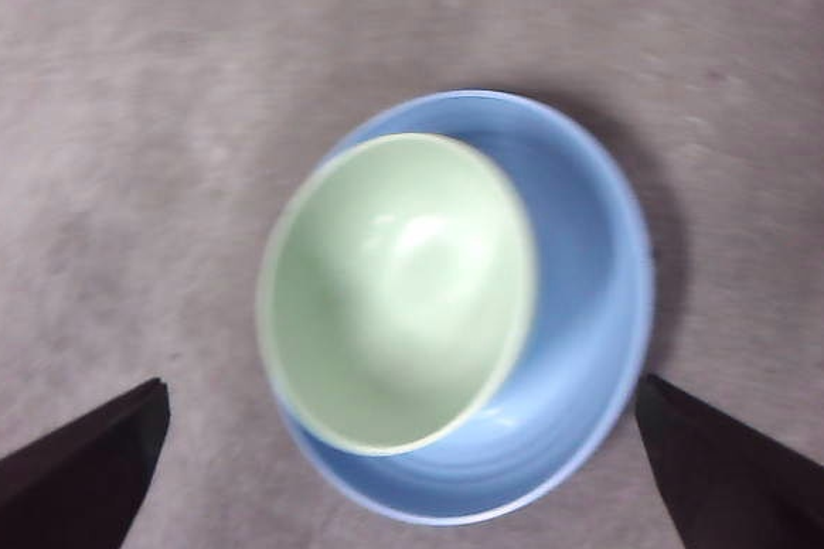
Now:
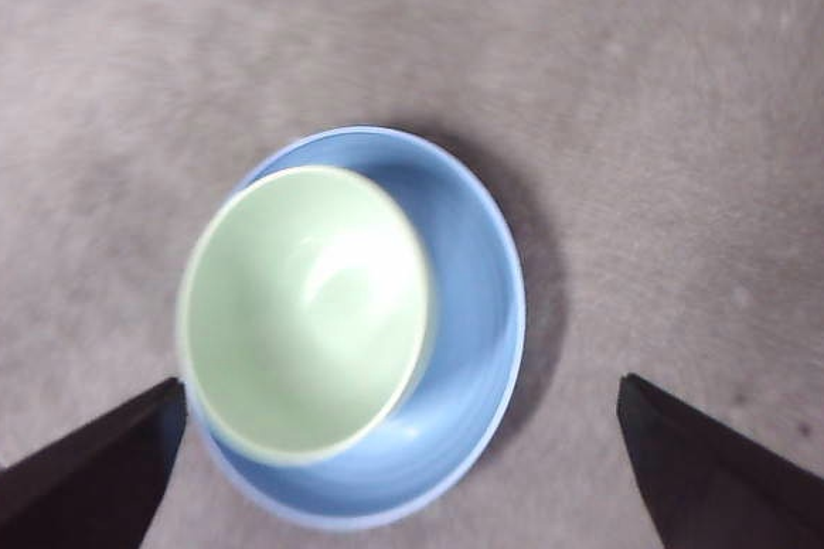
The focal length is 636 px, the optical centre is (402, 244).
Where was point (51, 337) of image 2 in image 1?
[40, 390]
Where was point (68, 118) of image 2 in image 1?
[39, 195]
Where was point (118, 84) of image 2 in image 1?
[76, 154]
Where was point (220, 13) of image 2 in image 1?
[151, 71]
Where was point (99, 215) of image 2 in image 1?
[71, 269]
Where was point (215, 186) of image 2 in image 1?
[163, 213]
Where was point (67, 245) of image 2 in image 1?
[46, 304]
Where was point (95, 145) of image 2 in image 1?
[62, 210]
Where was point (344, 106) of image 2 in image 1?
[259, 114]
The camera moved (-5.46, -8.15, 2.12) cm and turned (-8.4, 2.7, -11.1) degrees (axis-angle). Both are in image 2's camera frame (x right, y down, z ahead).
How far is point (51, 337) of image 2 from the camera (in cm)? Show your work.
Same point in image 1: (40, 390)
Lens distortion: small
With the camera's turn undone = (40, 390) rotated by (8.4, -2.7, 11.1) degrees = (-8, 222)
Disparity in y = 222 - 337 = -115 px
Pixels from centre = 222 - 244 = -22 px
Depth = (focal length × move down - pixels from centre × move ahead) / disparity = (636 × (-8.15) - (-22) × 2.12) / (-115) = (-5183.4 - (-46.64)) / (-115) = -5136.76 / (-115) = 44.7 cm
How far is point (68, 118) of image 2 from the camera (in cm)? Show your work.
Same point in image 1: (39, 195)
Lens distortion: small
With the camera's turn undone = (39, 195) rotated by (8.4, -2.7, 11.1) degrees = (13, 20)
Disparity in y = 20 - 118 = -98 px
Pixels from centre = 20 - 244 = -224 px
Depth = (focal length × move down - pixels from centre × move ahead) / disparity = (636 × (-8.15) - (-224) × 2.12) / (-98) = (-5183.4 - (-474.88)) / (-98) = -4708.52 / (-98) = 48.0 cm
